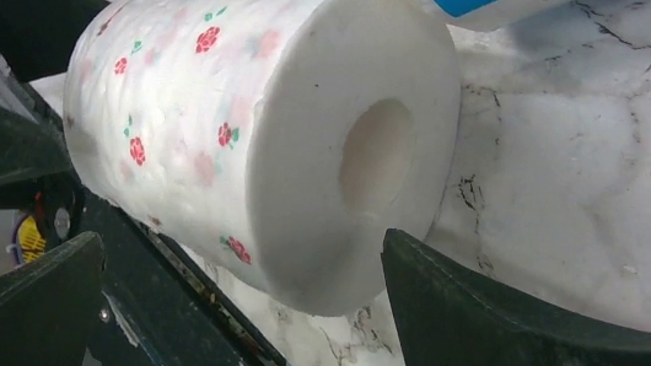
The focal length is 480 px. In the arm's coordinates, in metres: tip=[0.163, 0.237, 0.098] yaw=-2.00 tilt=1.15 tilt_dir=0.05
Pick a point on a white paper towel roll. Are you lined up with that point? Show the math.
White paper towel roll: pixel (270, 122)
Going straight down, the gripper lands at: (241, 240)
Gap right in the image ≈ 0.033 m
Gap up in the image ≈ 0.029 m
Image right, in the arm's axes = (cos(yaw), sin(yaw)) = (cos(-2.00), sin(-2.00)) = (-0.416, -0.909)
Image up, in the arm's axes = (-sin(yaw), cos(yaw)) = (0.909, -0.416)
Move = gap right × image right + gap up × image up = 0.033 × (-0.416, -0.909) + 0.029 × (0.909, -0.416) = (0.013, -0.042) m
Target = tip + move = (0.163, 0.237) + (0.013, -0.042) = (0.176, 0.195) m
Length of the move = √(0.013² + (-0.042)²) = 0.044 m
Lined up (within 0.02 m)? 0.044 ≥ 0.02, so no
